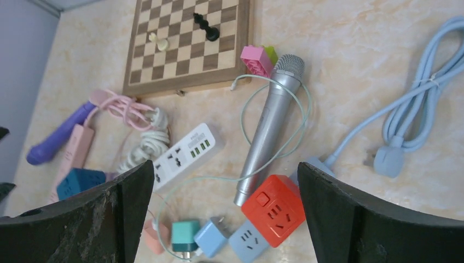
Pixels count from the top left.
* **measured depth of the white power strip at 198,146 (inches):** 15.4
* **the light blue plug at 212,236 camera distance (inches):** 13.8
* **true distance the light blue plug at 212,236 to the teal plug at 186,228 (inches):** 1.9
* **width across the light blue plug at 212,236 (inches):** 1.9
